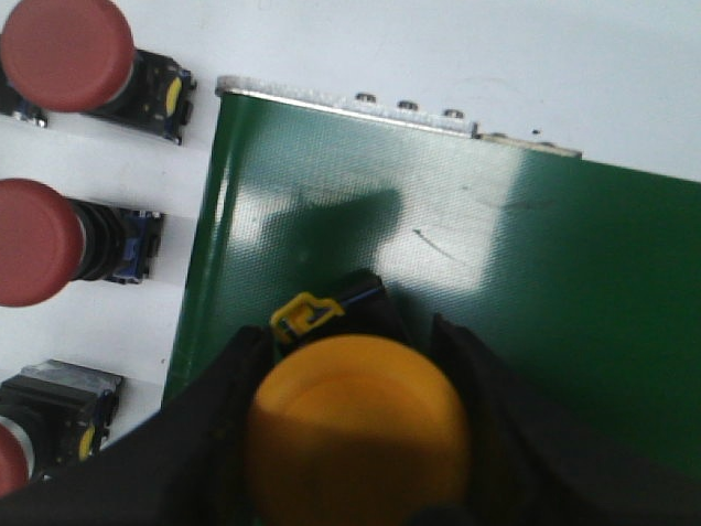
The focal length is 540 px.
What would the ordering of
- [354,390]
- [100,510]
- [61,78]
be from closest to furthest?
1. [100,510]
2. [354,390]
3. [61,78]

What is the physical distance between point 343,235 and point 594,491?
4.19 inches

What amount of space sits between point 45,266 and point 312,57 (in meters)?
0.13

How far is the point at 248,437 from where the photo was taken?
9.8cm

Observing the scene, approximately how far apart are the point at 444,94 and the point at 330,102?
0.09 meters

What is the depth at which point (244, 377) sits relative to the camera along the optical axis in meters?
0.10

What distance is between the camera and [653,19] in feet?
0.75

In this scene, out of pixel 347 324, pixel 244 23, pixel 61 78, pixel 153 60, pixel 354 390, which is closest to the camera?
pixel 354 390

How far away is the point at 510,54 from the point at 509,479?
0.19 m

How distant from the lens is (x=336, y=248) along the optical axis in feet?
0.53

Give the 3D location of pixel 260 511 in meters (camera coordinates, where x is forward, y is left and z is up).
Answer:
(0.096, 0.015, -0.043)

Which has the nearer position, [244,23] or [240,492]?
[240,492]

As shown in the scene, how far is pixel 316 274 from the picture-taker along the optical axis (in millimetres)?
162

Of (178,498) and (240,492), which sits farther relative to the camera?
(240,492)

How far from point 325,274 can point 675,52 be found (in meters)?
0.18

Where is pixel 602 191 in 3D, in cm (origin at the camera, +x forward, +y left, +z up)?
(16.0, -7.5, 2.1)

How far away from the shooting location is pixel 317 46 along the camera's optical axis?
8.92 inches

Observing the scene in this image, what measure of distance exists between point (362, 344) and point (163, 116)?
132 mm

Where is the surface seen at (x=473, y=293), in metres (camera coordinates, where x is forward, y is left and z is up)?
(0.162, -0.037, -0.009)

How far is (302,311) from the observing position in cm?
12.7

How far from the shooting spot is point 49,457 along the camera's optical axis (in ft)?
0.61

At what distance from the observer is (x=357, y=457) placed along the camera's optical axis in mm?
94

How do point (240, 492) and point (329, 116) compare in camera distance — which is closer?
point (240, 492)
